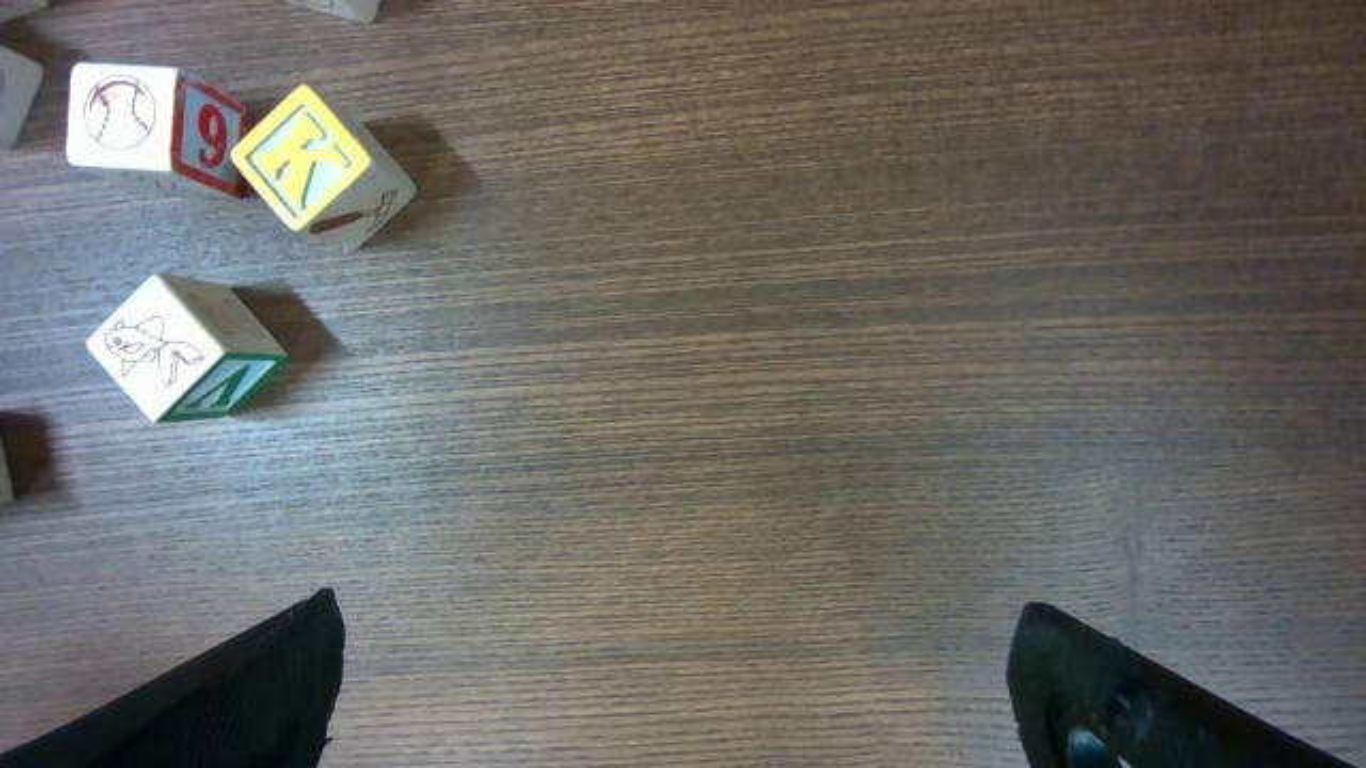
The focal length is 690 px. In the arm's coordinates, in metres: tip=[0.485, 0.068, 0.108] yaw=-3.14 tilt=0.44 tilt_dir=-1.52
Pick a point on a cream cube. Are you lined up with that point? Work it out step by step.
Cream cube: pixel (154, 124)
Going straight down, the gripper lands at: (685, 501)
Error right in the picture ≈ -0.148 m
Error up in the picture ≈ 0.106 m
Picture right, in the arm's axes = (cos(yaw), sin(yaw)) = (cos(-3.14), sin(-3.14)) = (-1.000, -0.002)
Picture up, in the arm's axes = (-sin(yaw), cos(yaw)) = (0.002, -1.000)
Move = error right · picture right + error up · picture up = -0.148 · (-1.000, -0.002) + 0.106 · (0.002, -1.000) = (0.148, -0.106) m
Target = tip + move = (0.485, 0.068) + (0.148, -0.106) = (0.633, -0.038) m
Length of the move = √(0.148² + (-0.106)²) = 0.182 m
Lined up (within 0.02 m)? 0.182 ≥ 0.02, so no
